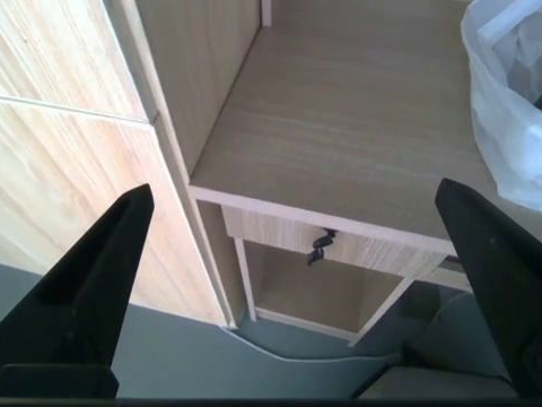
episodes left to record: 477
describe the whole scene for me The camera looks down at light wood-grain furniture, with a flat surface, a drawer with a dark handle and an open compartment below it. A white plastic bag sits on the surface at the right, and pale wood panels stand on the left. The floor is grey-blue with a light cable running along it, and two black gripper fingers frame the view.
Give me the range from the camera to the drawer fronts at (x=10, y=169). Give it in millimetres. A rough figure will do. It's about 438mm away.
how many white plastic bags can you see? One
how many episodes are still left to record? 477 episodes
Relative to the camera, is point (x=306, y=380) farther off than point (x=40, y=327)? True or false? True.
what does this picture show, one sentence A gripper's view down onto a light wood desk or cabinet with a dark-handled drawer, a white plastic bag on top and a grey-blue floor below.
